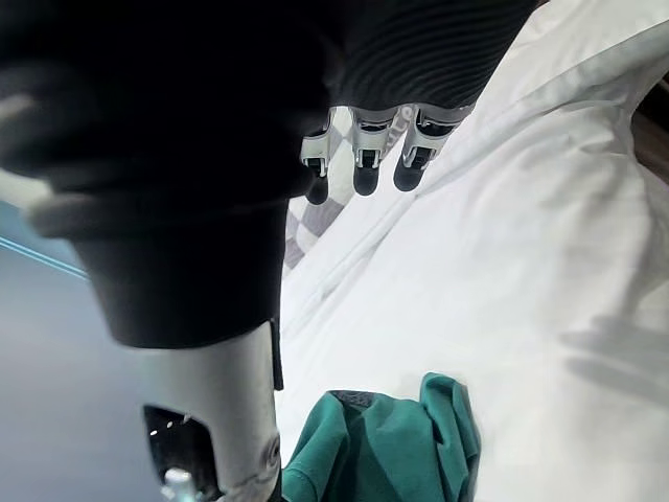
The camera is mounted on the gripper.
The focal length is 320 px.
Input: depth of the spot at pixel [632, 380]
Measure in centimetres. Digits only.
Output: 14.0
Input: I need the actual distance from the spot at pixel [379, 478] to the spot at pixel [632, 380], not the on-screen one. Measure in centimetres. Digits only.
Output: 13.4
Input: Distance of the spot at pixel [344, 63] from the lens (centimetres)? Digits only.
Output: 6.2
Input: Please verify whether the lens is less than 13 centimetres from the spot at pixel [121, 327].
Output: Yes
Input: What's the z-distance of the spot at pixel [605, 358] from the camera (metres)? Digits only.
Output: 0.151
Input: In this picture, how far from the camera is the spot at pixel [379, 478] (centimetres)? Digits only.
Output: 17.9
